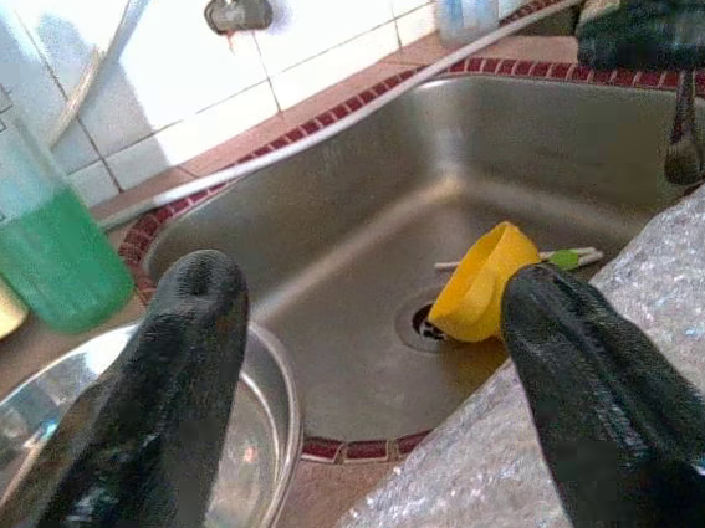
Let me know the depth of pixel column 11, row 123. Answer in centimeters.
Close to 25.7 centimetres.
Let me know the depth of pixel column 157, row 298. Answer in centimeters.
Close to 8.4 centimetres.
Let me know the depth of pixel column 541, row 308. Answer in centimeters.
Close to 8.8 centimetres.
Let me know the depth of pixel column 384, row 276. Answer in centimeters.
Close to 52.1 centimetres.
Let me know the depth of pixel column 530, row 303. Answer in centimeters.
Close to 9.3 centimetres.
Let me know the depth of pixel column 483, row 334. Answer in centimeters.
Close to 40.3 centimetres.
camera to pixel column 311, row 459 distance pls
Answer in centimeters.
The depth is 20.8 centimetres.
